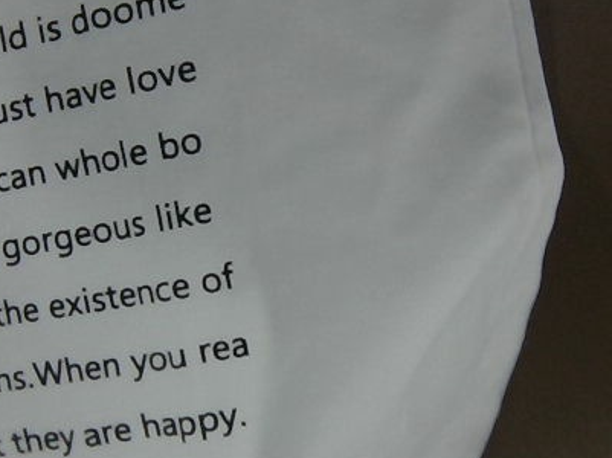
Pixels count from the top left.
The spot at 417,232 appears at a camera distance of 0.22 meters.
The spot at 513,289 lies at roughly 0.21 meters from the camera.
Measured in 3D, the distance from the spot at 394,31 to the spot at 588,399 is 0.13 meters.
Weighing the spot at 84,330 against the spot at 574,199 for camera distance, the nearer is the spot at 574,199.
